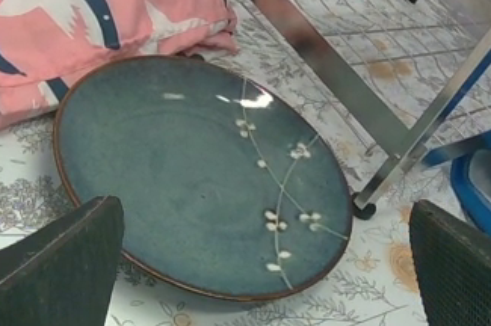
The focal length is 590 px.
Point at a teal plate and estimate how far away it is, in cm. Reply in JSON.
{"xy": [230, 187], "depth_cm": 41.7}
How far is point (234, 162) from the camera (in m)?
0.436
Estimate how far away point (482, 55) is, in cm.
37.1
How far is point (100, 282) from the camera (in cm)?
13.3
